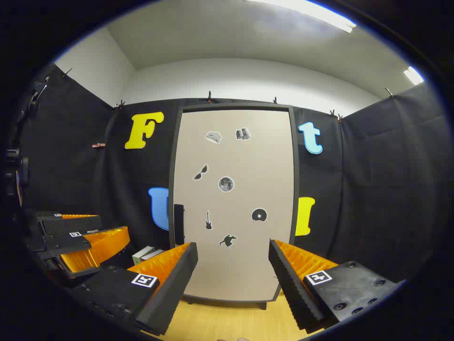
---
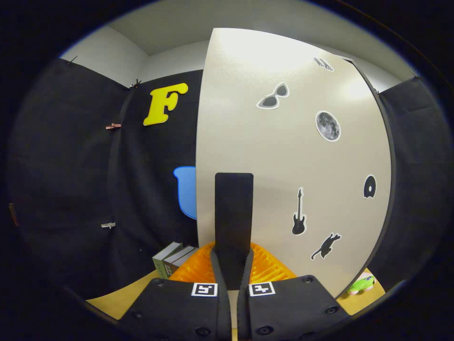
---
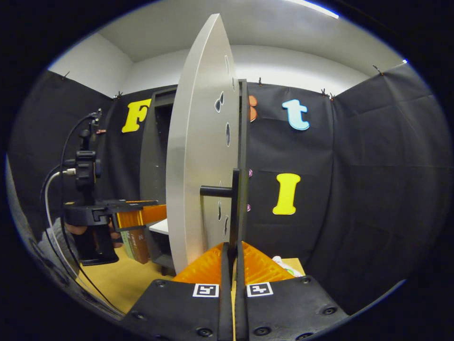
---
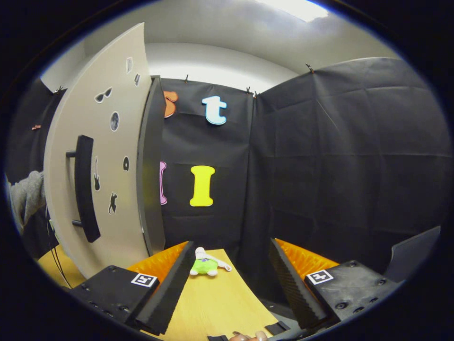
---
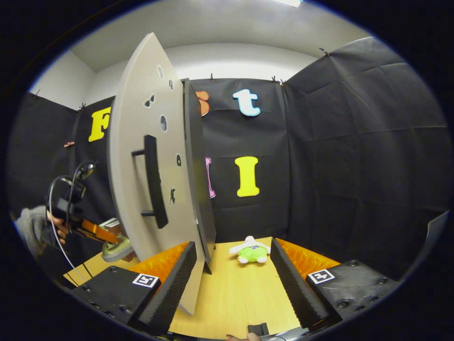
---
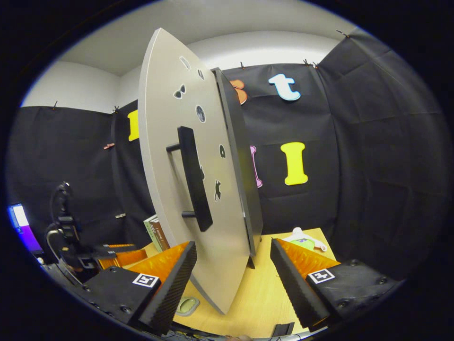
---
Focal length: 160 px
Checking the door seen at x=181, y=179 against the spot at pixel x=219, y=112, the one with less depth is the door seen at x=181, y=179.
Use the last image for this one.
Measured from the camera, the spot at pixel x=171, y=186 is 17.7 centimetres away.
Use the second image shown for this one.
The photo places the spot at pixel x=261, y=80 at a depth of 15.9 centimetres.
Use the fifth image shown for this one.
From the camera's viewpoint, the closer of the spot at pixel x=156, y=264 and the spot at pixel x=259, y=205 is the spot at pixel x=156, y=264.
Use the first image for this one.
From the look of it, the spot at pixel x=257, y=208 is 39.2 centimetres from the camera.
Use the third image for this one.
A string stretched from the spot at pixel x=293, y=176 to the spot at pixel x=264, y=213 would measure 25.5 centimetres.
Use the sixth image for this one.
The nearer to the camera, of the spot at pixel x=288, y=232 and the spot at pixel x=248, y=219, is the spot at pixel x=248, y=219.
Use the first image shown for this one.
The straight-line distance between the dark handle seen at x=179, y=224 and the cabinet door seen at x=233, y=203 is 18.1 centimetres.
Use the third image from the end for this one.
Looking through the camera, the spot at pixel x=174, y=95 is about 94.7 centimetres away.
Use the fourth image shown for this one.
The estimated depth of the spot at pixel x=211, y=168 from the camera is 103.4 centimetres.
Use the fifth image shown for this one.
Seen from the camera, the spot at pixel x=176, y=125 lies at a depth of 40.6 centimetres.
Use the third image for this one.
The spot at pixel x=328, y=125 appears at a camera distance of 70.9 centimetres.
